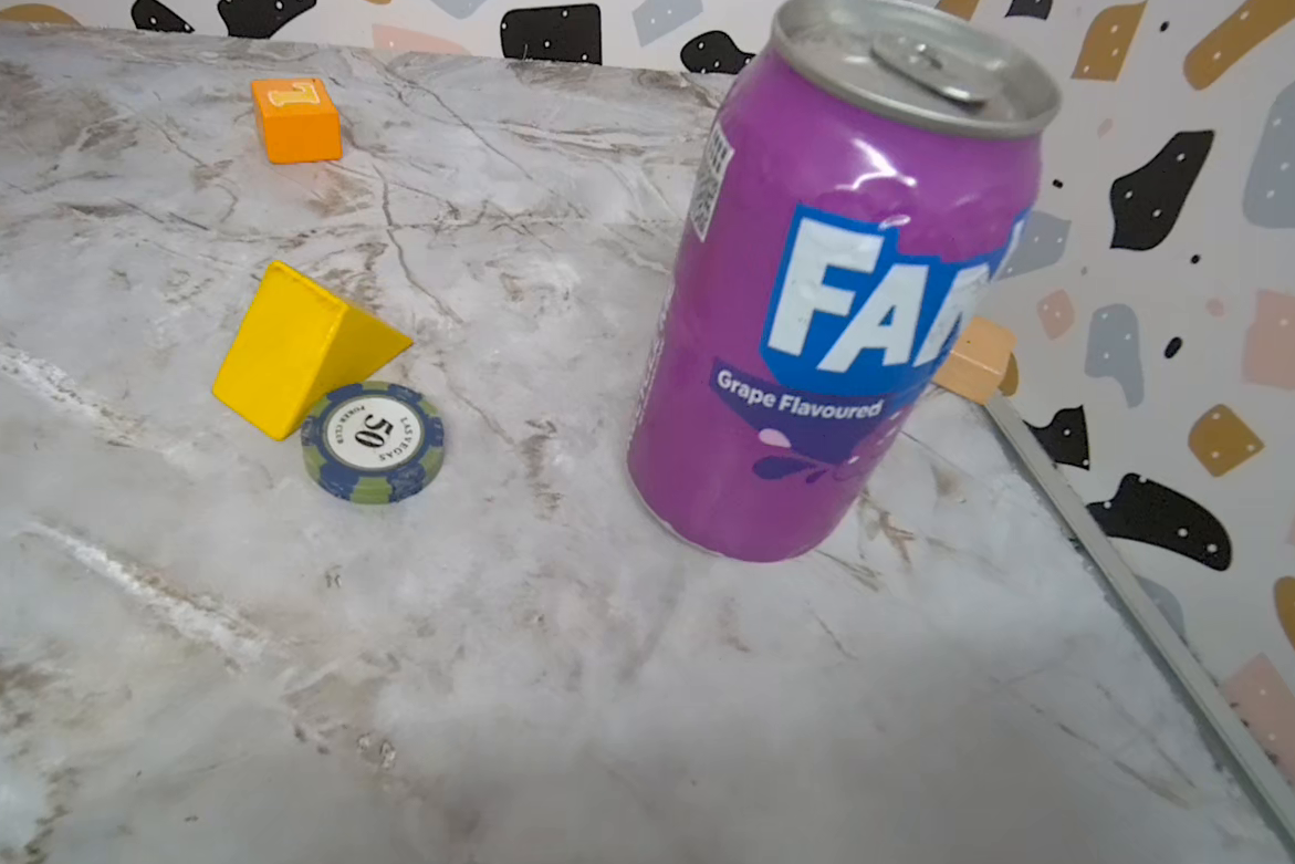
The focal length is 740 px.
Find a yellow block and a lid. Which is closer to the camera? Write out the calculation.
Yellow block: pixel (312, 343), depth ~ 21.0 cm
Lid: pixel (894, 58), depth ~ 13.7 cm
Depths: 13.7 < 21.0
Closer: lid
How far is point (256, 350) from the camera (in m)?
0.215
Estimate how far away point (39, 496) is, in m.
0.191
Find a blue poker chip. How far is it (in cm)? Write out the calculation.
Location: (371, 430)
Edges: (302, 442), (445, 442)
Span in pixels = 445 - 302 = 143 px
Physical span ~ 3.9 cm
Depth = focal length * physical span / span in pixels = 740 * 3.9 / 143 = 20.2 cm
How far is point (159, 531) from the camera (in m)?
0.190
